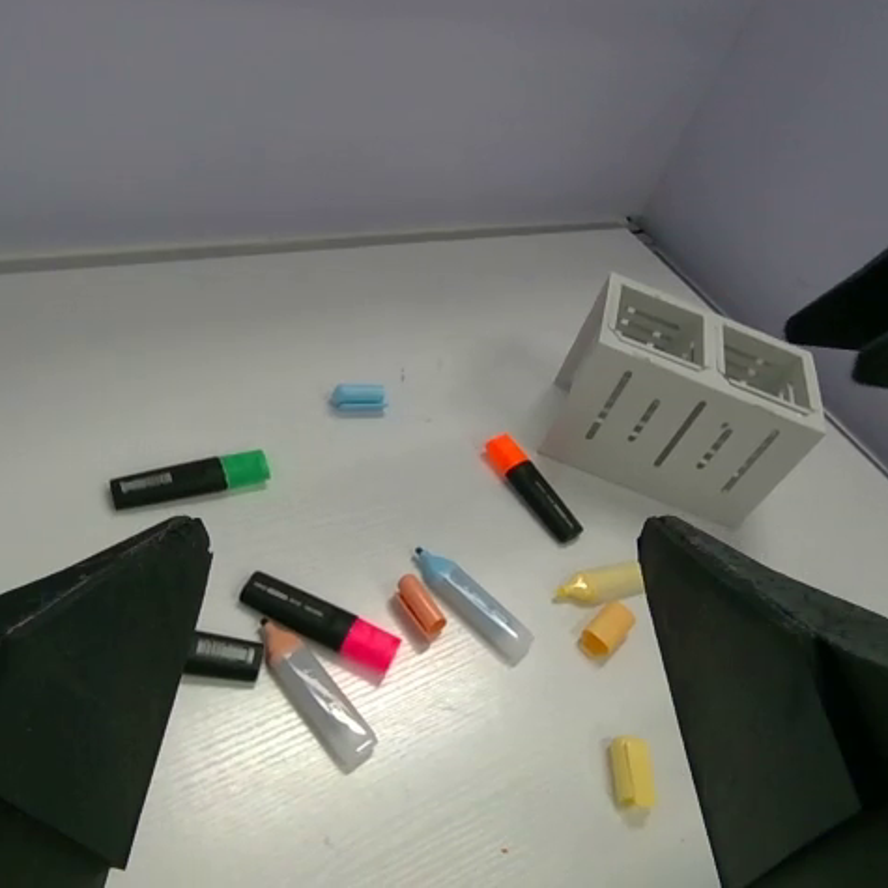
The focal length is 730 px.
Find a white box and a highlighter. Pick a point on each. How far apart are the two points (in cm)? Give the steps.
White box: at (692, 410), depth ~ 55.8 cm
Highlighter: at (475, 606), depth ~ 49.4 cm
Difference in the image plane ~ 21.6 cm
Depth difference = 55.8 - 49.4 = 6.4 cm
Straight-line distance = sqrt(difference in the image plane**2 + depth difference**2) = sqrt(21.6**2 + 6.4**2) = 22.5 cm
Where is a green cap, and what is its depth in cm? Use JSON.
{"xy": [247, 468], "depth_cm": 51.0}
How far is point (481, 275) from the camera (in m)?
0.79
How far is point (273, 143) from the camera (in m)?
0.68
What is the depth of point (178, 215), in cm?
67.9
